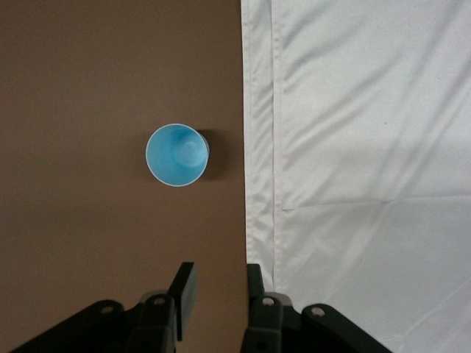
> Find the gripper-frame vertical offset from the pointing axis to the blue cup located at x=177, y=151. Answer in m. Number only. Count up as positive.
0.082
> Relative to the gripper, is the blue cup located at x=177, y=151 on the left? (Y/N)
Y
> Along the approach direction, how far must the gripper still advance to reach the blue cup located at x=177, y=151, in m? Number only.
0.268
